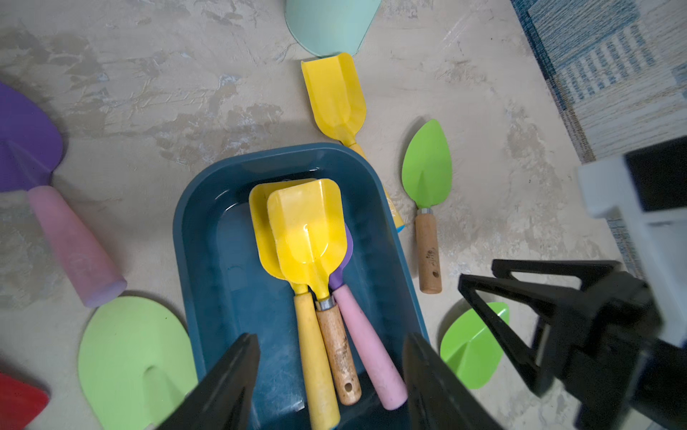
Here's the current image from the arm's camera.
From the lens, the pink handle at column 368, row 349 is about 21.1cm away.
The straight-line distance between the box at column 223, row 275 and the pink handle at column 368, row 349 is 14.3cm.
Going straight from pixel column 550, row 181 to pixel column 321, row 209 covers 38.9cm.
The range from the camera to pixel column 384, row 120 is 30.4cm.
